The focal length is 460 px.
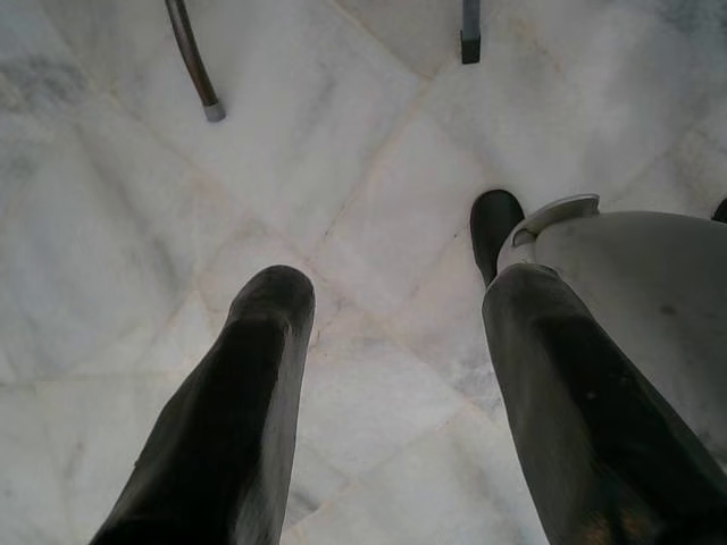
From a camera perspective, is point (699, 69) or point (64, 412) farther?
point (64, 412)

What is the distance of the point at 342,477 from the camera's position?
2.303 ft

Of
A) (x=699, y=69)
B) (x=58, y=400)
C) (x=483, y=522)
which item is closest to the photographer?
(x=699, y=69)

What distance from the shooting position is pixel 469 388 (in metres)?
0.643

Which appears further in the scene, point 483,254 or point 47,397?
point 47,397

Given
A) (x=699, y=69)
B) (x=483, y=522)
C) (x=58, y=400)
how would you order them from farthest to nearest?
1. (x=58, y=400)
2. (x=483, y=522)
3. (x=699, y=69)

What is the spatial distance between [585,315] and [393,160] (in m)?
0.544

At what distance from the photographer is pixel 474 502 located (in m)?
0.677

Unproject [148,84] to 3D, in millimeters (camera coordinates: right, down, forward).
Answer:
(-300, -262, 619)

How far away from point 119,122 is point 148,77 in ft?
0.249

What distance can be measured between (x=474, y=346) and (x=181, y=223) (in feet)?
1.489

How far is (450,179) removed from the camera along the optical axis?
59.4cm

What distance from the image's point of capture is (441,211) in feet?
1.980

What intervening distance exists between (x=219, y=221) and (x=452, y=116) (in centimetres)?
35.1

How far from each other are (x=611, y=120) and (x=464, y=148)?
7.14 inches

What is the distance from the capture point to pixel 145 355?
0.713 metres

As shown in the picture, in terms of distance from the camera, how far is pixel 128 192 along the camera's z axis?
2.157ft

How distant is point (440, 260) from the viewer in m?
0.616

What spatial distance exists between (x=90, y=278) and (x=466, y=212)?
1.884 ft

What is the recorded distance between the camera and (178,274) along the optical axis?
67.5cm

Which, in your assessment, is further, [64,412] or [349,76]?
[64,412]

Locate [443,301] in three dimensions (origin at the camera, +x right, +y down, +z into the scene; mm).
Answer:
(107, 37, 625)

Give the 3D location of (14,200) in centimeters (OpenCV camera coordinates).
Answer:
(-53.9, -11.4, 68.7)
